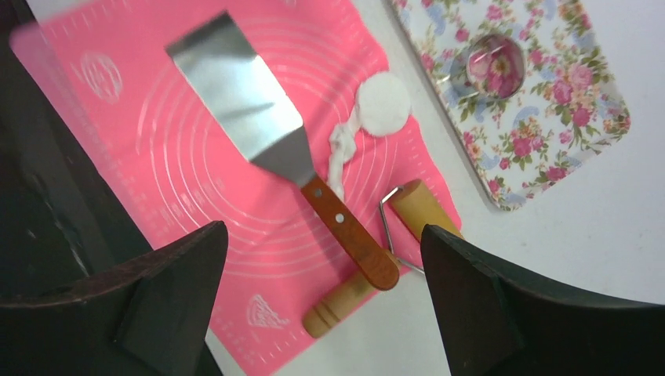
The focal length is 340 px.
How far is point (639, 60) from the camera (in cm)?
43.0
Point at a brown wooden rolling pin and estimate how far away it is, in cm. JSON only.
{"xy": [414, 203], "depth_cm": 33.8}
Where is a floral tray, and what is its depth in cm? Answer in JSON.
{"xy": [532, 135], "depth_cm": 40.1}
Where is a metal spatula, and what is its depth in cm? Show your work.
Position in the image: (231, 80)
Edges: (196, 29), (384, 290)
Span in pixels = √((384 − 196)² + (290 − 29)²) = 322 px
Actual span ≈ 29.8 cm
Distance from the camera = focal length × actual span / span in pixels = 340 × 29.8 / 322 = 31.5 cm
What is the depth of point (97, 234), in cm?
31.6
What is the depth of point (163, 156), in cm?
32.6
